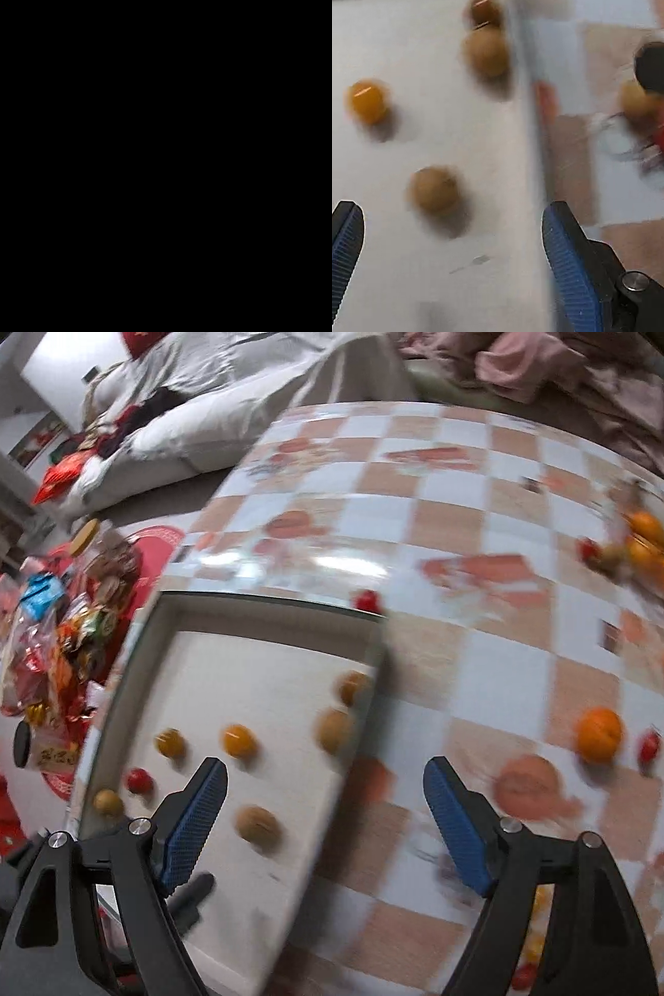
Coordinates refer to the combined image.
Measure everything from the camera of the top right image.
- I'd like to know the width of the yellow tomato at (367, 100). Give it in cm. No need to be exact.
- That'd be about 2 cm.
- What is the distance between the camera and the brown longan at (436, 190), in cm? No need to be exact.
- 16 cm or so.
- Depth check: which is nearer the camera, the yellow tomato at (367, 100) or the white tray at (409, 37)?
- The yellow tomato, it seems.
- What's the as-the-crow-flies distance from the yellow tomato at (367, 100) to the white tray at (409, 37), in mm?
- approx 55 mm
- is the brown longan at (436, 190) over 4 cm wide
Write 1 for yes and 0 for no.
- 0
